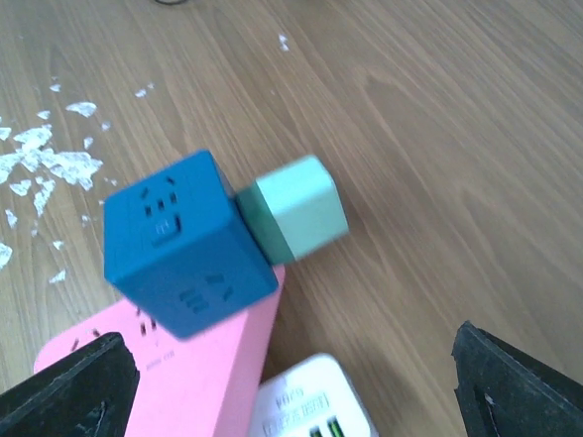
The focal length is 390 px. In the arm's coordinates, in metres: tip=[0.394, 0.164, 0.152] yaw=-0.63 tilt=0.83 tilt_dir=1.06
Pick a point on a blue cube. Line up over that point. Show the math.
Blue cube: at (184, 258)
Spot straight below the gripper: (323, 360)
Gap right in the image ~ -0.051 m
Gap up in the image ~ 0.039 m
Image right, in the arm's axes = (cos(yaw), sin(yaw)) = (cos(-0.63), sin(-0.63)) = (0.808, -0.589)
Image up, in the arm's axes = (-sin(yaw), cos(yaw)) = (0.589, 0.808)
Move = gap right * image right + gap up * image up = -0.051 * (0.808, -0.589) + 0.039 * (0.589, 0.808) = (-0.018, 0.062) m
New position = tip + move = (0.394, 0.164) + (-0.018, 0.062) = (0.376, 0.226) m
Distance to move = sqrt((-0.018)**2 + 0.062**2) = 0.065 m
Lined up before the move (within 0.02 m)? 0.065 >= 0.02, so no
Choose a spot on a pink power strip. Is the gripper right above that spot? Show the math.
Pink power strip: at (197, 388)
Spot straight below the gripper: (323, 360)
Gap right in the image ~ -0.056 m
Gap up in the image ~ -0.012 m
Image right, in the arm's axes = (cos(yaw), sin(yaw)) = (cos(-0.63), sin(-0.63)) = (0.808, -0.589)
Image up, in the arm's axes = (-sin(yaw), cos(yaw)) = (0.589, 0.808)
Move = gap right * image right + gap up * image up = -0.056 * (0.808, -0.589) + (-0.012) * (0.589, 0.808) = (-0.052, 0.023) m
New position = tip + move = (0.394, 0.164) + (-0.052, 0.023) = (0.342, 0.187) m
Distance to move = sqrt((-0.052)**2 + 0.023**2) = 0.057 m
Lined up (within 0.02 m)? 0.057 >= 0.02, so no
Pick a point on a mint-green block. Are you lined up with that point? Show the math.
Mint-green block: at (292, 212)
Spot straight below the gripper: (323, 360)
Gap right in the image ~ -0.009 m
Gap up in the image ~ 0.063 m
Image right, in the arm's axes = (cos(yaw), sin(yaw)) = (cos(-0.63), sin(-0.63)) = (0.808, -0.589)
Image up, in the arm's axes = (-sin(yaw), cos(yaw)) = (0.589, 0.808)
Move = gap right * image right + gap up * image up = -0.009 * (0.808, -0.589) + 0.063 * (0.589, 0.808) = (0.030, 0.056) m
New position = tip + move = (0.394, 0.164) + (0.030, 0.056) = (0.424, 0.220) m
Distance to move = sqrt(0.030**2 + 0.056**2) = 0.064 m
Lined up (within 0.02 m)? 0.064 >= 0.02, so no
